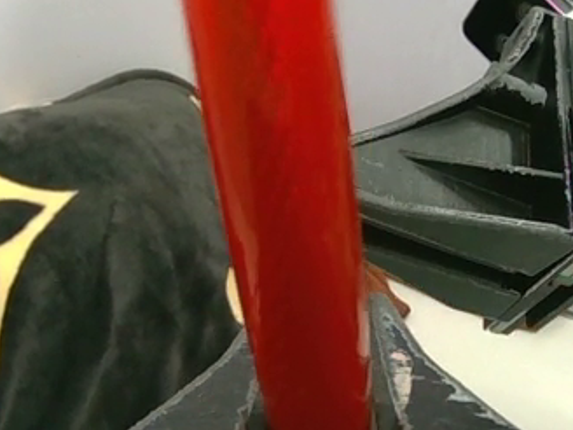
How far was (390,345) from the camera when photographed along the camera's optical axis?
113 mm

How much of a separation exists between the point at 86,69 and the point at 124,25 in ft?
0.20

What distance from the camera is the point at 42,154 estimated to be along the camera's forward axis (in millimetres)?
555

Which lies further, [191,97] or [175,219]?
[191,97]

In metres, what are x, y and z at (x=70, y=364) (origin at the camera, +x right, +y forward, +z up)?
(-0.142, 0.510, -0.099)

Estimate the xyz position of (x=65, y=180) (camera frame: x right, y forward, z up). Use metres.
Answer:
(-0.156, 0.549, 0.024)

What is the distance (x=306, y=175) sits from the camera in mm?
68

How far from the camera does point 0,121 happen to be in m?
0.58

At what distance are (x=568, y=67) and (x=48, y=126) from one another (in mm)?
430

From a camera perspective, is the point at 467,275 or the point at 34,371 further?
the point at 34,371

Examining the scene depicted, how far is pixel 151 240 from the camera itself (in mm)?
564

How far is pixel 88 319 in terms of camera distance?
20.49 inches

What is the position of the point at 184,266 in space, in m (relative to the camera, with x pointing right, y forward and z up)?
(-0.076, 0.578, -0.039)

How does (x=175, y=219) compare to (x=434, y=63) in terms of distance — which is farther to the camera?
(x=434, y=63)

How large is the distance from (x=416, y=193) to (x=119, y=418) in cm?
39.2

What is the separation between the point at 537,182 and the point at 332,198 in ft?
0.54

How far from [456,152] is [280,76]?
17.6cm

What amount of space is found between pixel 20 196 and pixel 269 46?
49.8cm

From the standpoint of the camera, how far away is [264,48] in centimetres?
6.2

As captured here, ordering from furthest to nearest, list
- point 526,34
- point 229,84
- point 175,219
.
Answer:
point 175,219 → point 526,34 → point 229,84

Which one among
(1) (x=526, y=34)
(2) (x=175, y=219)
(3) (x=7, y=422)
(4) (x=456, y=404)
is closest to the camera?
(4) (x=456, y=404)

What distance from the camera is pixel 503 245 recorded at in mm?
211

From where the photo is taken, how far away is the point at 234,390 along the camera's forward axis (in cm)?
9.7
